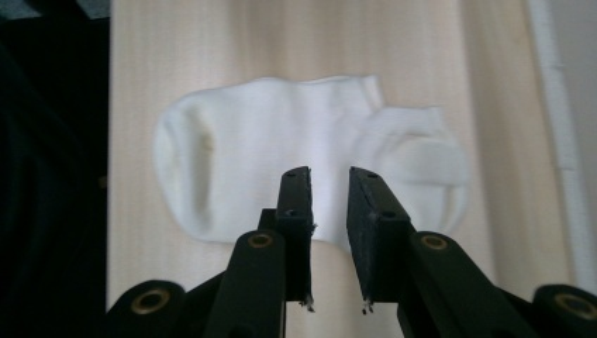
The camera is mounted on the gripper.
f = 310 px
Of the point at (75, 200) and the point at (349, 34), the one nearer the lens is the point at (349, 34).
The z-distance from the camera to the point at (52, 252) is 23.4cm.
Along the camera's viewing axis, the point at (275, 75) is 17.6cm out.
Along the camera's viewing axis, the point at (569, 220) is 15.5cm out.
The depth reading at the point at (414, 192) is 16.3cm.
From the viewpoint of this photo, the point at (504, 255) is 15.7cm away.
